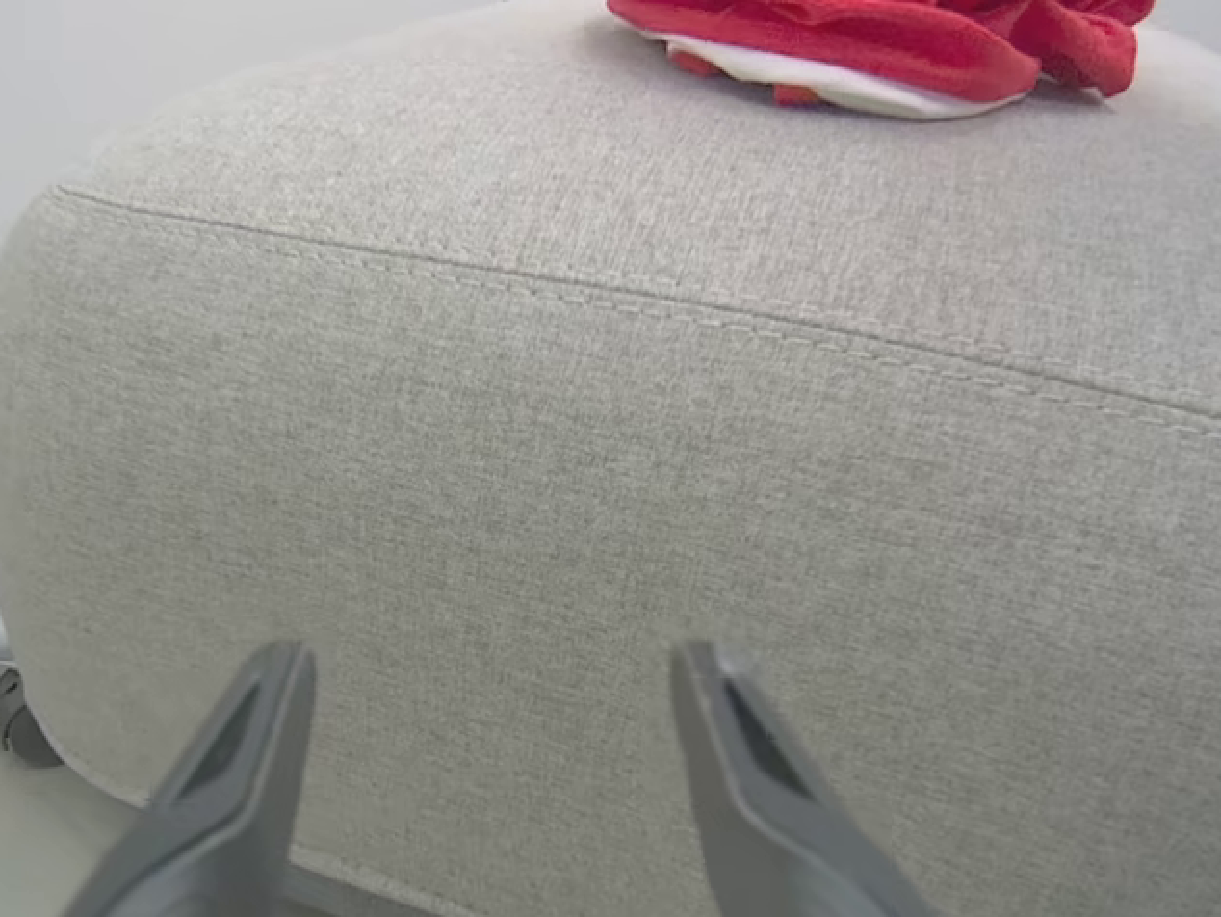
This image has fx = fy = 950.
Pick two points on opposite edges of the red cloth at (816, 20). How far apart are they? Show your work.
Physical size ≈ 17.1 cm
Opposite edges: (624, 20), (1139, 20)
Size in pixels = 1139 - 624 = 515 px
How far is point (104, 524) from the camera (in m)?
0.290
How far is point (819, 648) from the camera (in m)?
0.228
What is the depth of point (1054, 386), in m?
0.206
